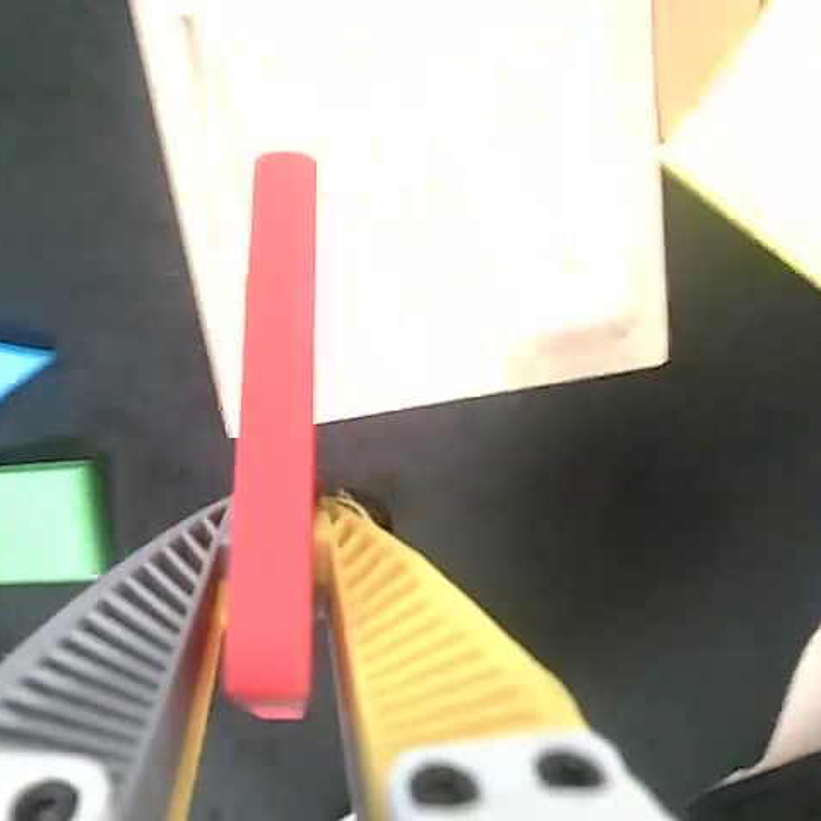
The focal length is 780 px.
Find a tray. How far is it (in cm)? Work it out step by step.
Position in the image: (454, 189)
Edge pixels: (178, 218), (660, 192)
Apparent size = sqrt((660 - 178)^2 + (218 - 192)^2) = 483 px
True size: about 12.1 cm
Depth = focal length * true size / apparent size = 780 * 12.1 / 483 = 19.5 cm
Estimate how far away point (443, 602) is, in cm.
10.1
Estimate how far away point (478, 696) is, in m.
0.09
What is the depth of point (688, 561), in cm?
23.1
